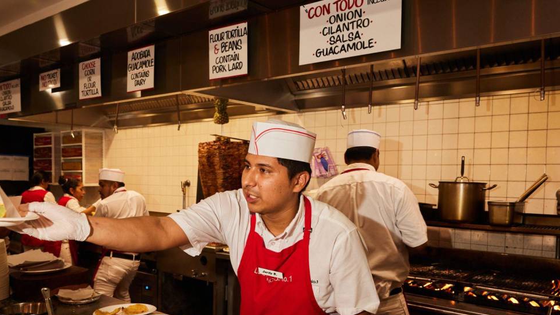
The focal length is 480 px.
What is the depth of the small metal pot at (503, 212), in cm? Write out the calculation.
Endpoints: (487, 212), (523, 213)
Physical size ≈ 27.2 cm
Size in pixels = √((523 - 487)² + (213 - 212)²) = 36 px
Depth = focal length · physical size / size in pixels = 480 · 27.2 / 36 = 362.7 cm
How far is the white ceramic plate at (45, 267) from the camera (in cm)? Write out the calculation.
Endpoints: (23, 273), (67, 263)
Physical size ≈ 26.9 cm
Size in pixels = √((67 - 23)² + (273 - 263)²) = 45 px
Depth = focal length · physical size / size in pixels = 480 · 26.9 / 45 = 286.9 cm
